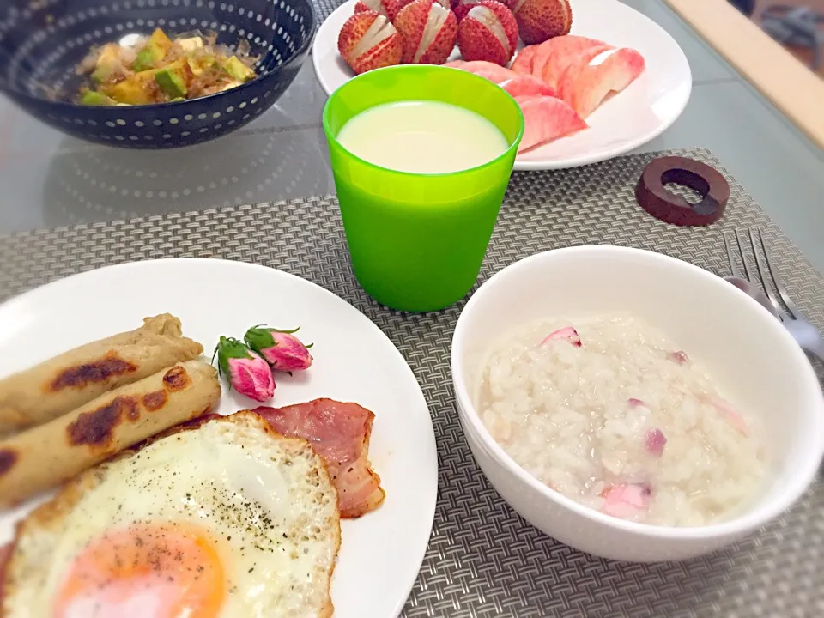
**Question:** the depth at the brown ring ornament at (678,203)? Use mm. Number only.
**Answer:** 457

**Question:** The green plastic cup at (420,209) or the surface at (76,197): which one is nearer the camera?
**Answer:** green plastic cup at (420,209)

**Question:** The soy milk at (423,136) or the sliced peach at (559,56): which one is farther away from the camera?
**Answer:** sliced peach

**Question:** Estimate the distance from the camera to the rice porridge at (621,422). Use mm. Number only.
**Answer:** 328

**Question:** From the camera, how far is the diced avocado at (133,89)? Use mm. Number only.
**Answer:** 456

